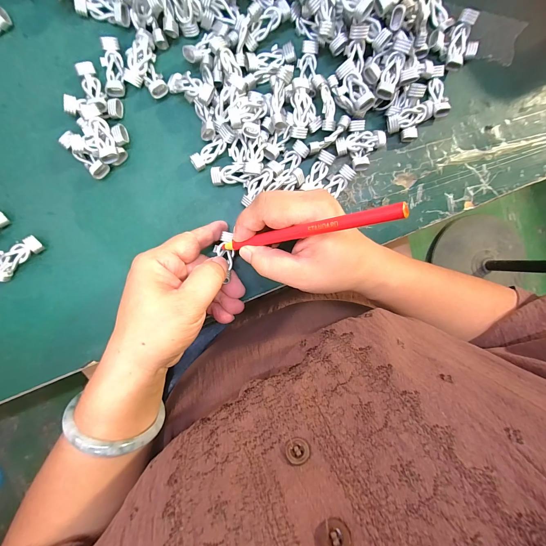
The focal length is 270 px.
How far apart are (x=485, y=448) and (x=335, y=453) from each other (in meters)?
0.068

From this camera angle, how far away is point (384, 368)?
161 mm

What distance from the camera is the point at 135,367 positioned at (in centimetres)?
17.8

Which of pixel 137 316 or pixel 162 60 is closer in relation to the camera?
pixel 137 316

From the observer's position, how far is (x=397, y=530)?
11.5cm

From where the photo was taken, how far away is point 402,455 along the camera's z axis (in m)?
0.129

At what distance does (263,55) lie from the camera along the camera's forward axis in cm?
24.3

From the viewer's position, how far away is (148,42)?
231 millimetres

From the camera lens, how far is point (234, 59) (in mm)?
230

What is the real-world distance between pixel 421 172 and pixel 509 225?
1056mm

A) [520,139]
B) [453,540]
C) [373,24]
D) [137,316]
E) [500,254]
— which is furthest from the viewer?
[500,254]

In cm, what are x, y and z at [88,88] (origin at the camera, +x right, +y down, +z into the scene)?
(-15.7, -15.8, 23.3)

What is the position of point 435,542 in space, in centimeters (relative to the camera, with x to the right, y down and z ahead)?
(6.5, 10.8, 11.0)

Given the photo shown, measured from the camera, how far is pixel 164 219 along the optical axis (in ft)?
0.806

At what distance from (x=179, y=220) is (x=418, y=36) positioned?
26.5cm

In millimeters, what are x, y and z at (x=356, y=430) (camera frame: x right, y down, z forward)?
(44, 82, 142)

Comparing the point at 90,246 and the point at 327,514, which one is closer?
the point at 327,514

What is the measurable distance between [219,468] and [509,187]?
33.9 centimetres

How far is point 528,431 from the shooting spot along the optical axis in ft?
0.413

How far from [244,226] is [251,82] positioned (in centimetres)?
13.7

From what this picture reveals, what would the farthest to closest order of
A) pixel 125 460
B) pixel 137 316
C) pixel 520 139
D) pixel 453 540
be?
pixel 520 139 → pixel 125 460 → pixel 137 316 → pixel 453 540

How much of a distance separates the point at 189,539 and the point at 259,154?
247mm

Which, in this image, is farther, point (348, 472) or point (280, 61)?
point (280, 61)
